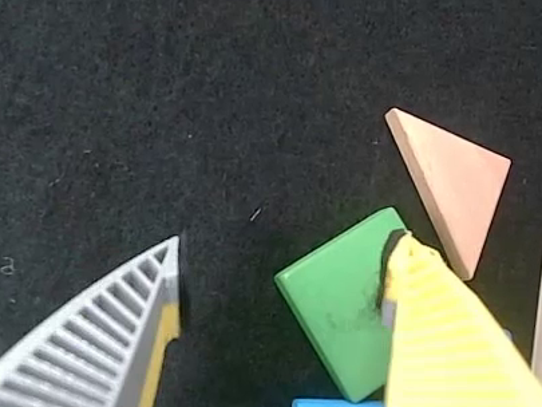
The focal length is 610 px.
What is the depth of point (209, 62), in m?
0.168
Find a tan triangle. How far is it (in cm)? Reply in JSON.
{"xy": [453, 185], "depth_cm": 16.4}
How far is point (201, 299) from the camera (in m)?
0.155
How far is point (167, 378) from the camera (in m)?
0.150
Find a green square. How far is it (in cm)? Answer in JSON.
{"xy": [331, 297], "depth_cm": 15.1}
